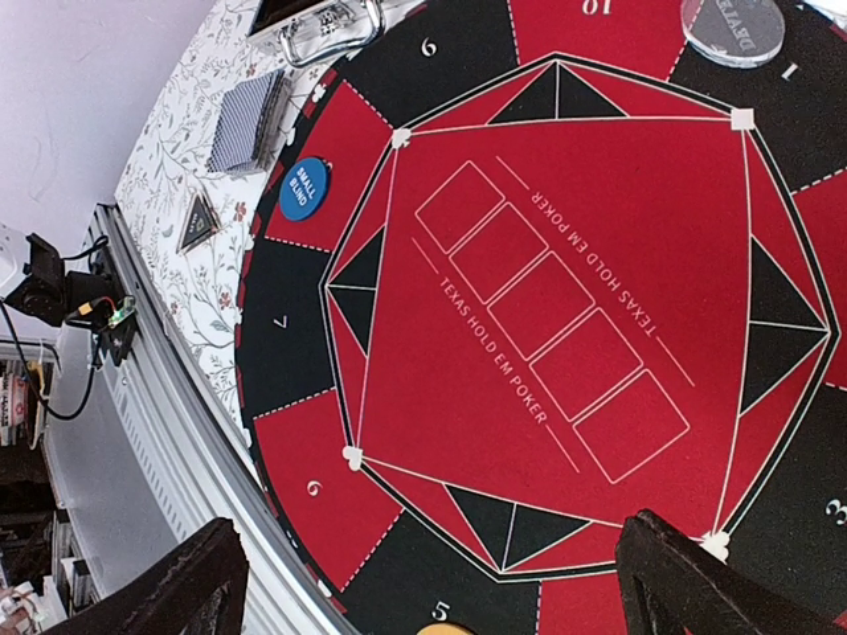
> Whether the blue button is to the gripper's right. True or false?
False.
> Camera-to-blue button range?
Approx. 309 millimetres.
